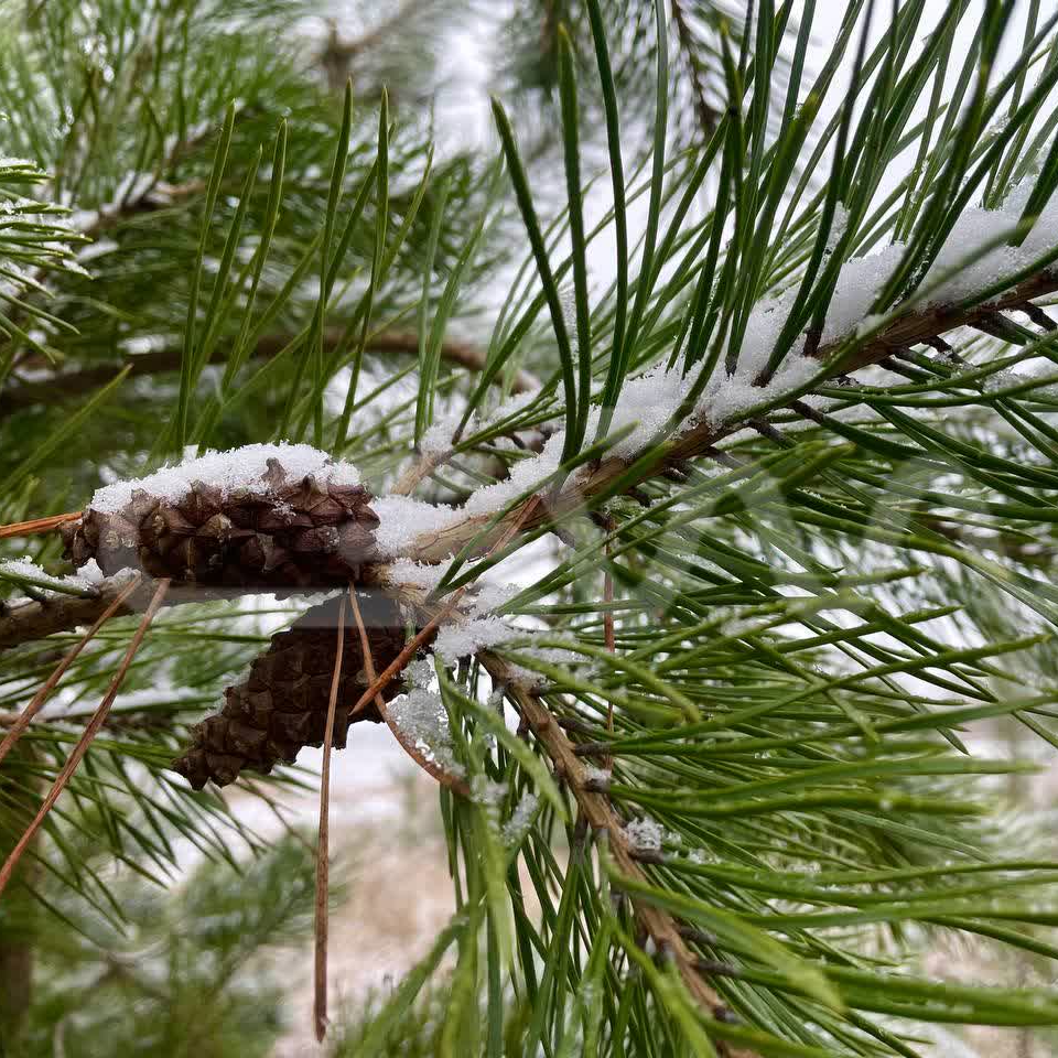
**Question:** Could you check if the brown pine cone near (236, 535) is closer to the camera than 40 centimetres? Return a boolean.
**Answer:** True

**Question:** Tell me how far into the scene the pine branch near (710, 432) sits, measured from the camera. No need to be exact.
**Answer:** 18 centimetres.

**Question:** How far do you reckon the pine branch near (710, 432) is from the brown pine cone near (236, 535)? No need to be exact.
**Answer:** 8 centimetres.

**Question:** From where this photo was taken, how far away is the pine needle near (323, 862)? No need to be exact.
**Answer:** 16 centimetres.

**Question:** I need the actual distance from the pine needle near (323, 862) to the spot at (681, 424), not the on-screen one. No need to be exact.
**Answer:** 8 centimetres.

